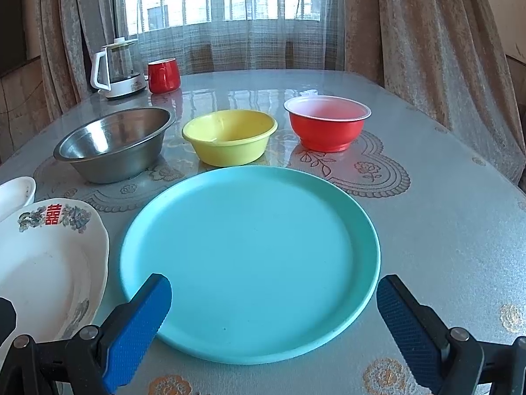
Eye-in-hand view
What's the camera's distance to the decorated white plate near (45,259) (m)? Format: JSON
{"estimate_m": 0.18}
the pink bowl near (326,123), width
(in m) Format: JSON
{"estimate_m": 0.09}
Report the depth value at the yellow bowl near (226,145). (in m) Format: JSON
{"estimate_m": 0.28}
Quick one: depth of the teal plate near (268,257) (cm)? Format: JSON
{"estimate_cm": 21}
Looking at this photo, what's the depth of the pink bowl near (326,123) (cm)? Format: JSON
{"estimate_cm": 31}
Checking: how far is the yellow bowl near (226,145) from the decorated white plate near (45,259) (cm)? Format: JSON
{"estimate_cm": 22}
